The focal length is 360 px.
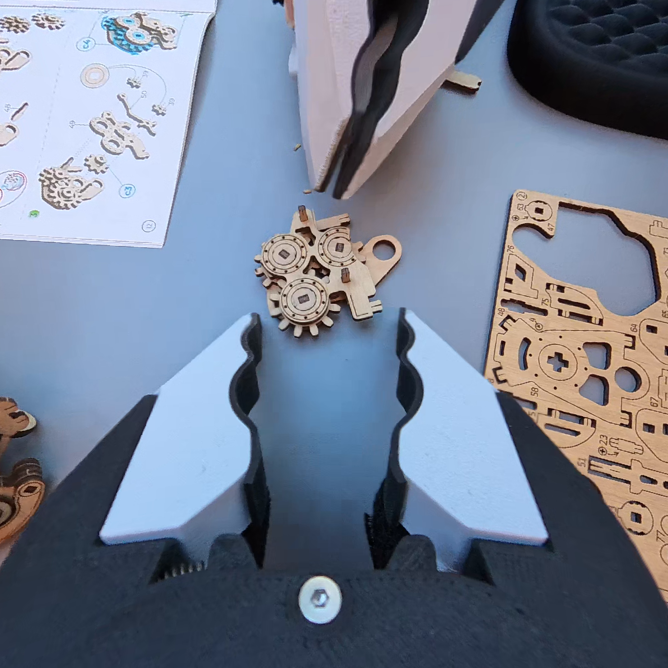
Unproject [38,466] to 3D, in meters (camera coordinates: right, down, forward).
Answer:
(-0.107, 0.049, 0.129)

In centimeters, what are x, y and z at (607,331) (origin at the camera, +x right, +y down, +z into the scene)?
(11.3, 0.0, 15.1)

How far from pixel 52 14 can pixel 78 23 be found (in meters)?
0.020

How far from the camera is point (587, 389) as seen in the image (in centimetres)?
14.6

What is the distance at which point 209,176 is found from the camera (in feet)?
0.595

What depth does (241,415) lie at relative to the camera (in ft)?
0.284

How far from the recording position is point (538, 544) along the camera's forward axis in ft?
0.195

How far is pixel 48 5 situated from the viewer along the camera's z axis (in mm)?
216

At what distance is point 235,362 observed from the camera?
10.3 cm

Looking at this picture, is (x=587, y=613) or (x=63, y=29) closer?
(x=587, y=613)

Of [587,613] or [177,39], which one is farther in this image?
[177,39]

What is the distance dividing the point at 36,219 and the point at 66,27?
0.384ft

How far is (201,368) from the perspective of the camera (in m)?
0.101

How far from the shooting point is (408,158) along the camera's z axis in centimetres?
18.3

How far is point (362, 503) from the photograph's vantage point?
13.3cm

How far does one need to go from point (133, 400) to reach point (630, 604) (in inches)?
6.17

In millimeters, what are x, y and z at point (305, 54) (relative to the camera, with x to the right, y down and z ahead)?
(-9, -92, 124)

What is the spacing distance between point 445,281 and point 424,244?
2.0 cm

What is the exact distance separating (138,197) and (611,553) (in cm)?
20.9

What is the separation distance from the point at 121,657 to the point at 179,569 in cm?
2.0
